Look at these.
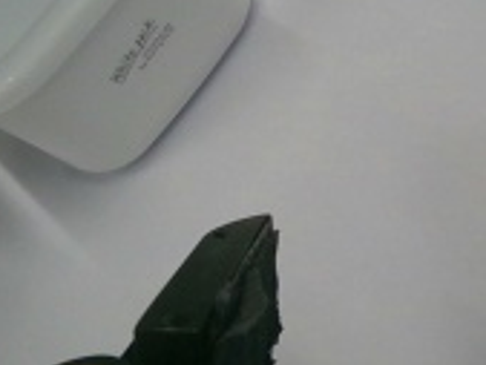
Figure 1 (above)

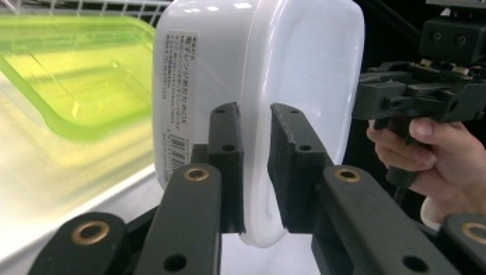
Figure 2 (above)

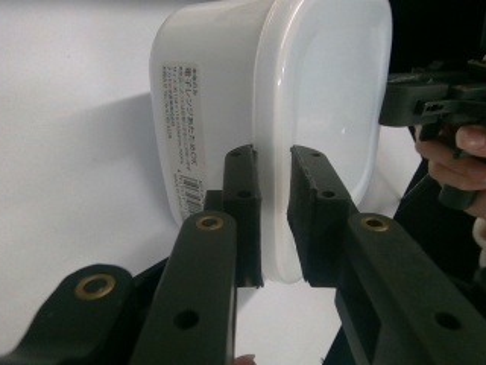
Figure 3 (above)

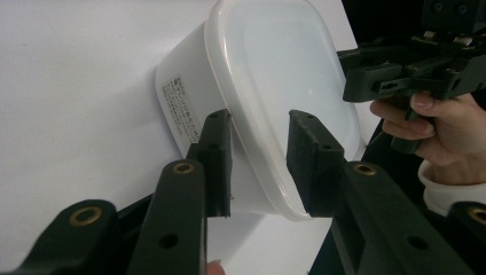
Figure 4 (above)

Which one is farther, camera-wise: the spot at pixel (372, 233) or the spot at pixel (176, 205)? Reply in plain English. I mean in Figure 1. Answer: Comparing the spot at pixel (372, 233) with the spot at pixel (176, 205), the object at greater depth is the spot at pixel (176, 205).
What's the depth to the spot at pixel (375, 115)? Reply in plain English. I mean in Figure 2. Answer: The spot at pixel (375, 115) is at a depth of 19.6 cm.
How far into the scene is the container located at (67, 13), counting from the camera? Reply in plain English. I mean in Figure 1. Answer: Along the camera's viewing axis, the container located at (67, 13) is 22.0 cm out.
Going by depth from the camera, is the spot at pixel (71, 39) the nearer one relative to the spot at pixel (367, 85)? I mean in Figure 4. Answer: Yes.
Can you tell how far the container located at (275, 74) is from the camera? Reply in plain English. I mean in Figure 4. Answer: The container located at (275, 74) lies at roughly 12.3 cm from the camera.
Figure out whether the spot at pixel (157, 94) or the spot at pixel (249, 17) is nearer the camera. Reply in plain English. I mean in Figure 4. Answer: Of the spot at pixel (249, 17) and the spot at pixel (157, 94), the shallower in depth is the spot at pixel (249, 17).
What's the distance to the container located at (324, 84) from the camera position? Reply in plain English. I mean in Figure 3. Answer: Relative to the camera, the container located at (324, 84) sits at a depth of 14.7 cm.
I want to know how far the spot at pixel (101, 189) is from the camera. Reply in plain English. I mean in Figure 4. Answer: The range from the camera to the spot at pixel (101, 189) is 11.3 cm.
